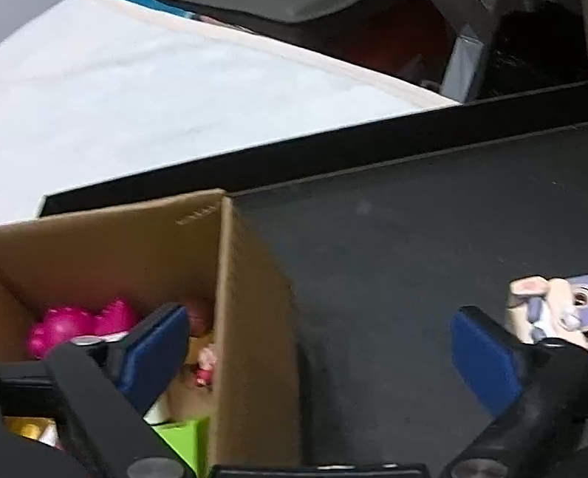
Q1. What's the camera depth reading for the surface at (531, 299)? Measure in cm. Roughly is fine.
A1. 22 cm

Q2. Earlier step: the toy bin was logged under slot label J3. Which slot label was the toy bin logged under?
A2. The toy bin was logged under slot label J3.

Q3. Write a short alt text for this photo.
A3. A gripper reaches over a dark surface beside an open box of colourful toy-like items.

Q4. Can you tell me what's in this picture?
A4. An open box holding bright pink, green and yellow items sits at the left on a dark surface, with a grey and white animal figure at the right edge and a gripper's blue-padded fingers in front.

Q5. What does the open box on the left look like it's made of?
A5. Brown cardboard

